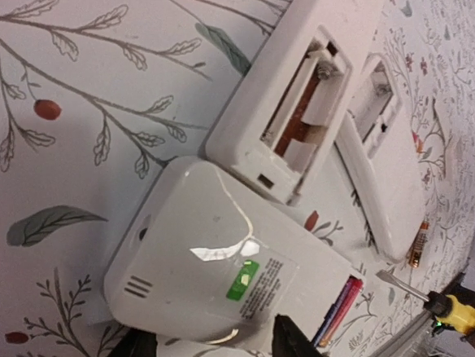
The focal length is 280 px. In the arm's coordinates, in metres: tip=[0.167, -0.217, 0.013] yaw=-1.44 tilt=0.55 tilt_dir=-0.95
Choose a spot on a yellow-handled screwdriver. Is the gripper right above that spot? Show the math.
Yellow-handled screwdriver: at (433, 300)
Spot straight below the gripper: (214, 328)
Offset right in the picture ~ 0.129 m
Offset up in the picture ~ -0.022 m (as if seen from straight overhead; perspective puts the point's pixel above the landing spot)
Picture right, in the arm's axes = (cos(yaw), sin(yaw)) = (cos(-1.44), sin(-1.44)) = (0.130, -0.991)
Picture up, in the arm's axes = (-sin(yaw), cos(yaw)) = (0.991, 0.130)
Move = offset right * picture right + offset up * picture up = 0.129 * (0.130, -0.991) + (-0.022) * (0.991, 0.130) = (-0.005, -0.131) m
New position = tip + move = (0.167, -0.217) + (-0.005, -0.131) = (0.162, -0.348) m
Distance to move = sqrt((-0.005)**2 + (-0.131)**2) = 0.131 m
Lined up (within 0.02 m)? 0.131 >= 0.02, so no
